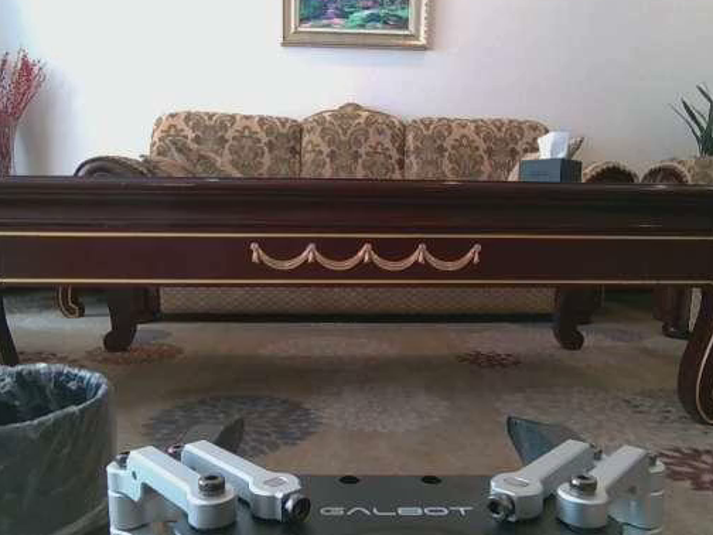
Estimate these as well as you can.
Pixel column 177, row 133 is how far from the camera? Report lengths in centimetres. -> 276.2 cm
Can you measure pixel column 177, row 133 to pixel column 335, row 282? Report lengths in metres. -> 1.987 m
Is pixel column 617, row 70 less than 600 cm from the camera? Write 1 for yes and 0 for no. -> 1
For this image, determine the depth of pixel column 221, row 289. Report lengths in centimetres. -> 220.0 cm
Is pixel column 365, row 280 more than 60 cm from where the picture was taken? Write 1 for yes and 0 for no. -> 1
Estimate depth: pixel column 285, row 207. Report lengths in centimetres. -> 106.8 cm
